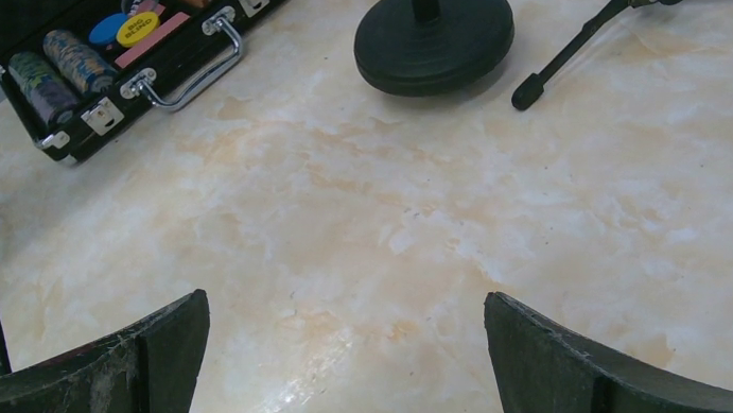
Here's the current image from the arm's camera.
L/R of the tripod leg @ 528,92 w.r.t. gripper	right
claw tip to the handle @ 141,83 distance	36.2 cm
the tripod leg @ 528,92 forward offset from fingertips along the approach axis	17.7 cm
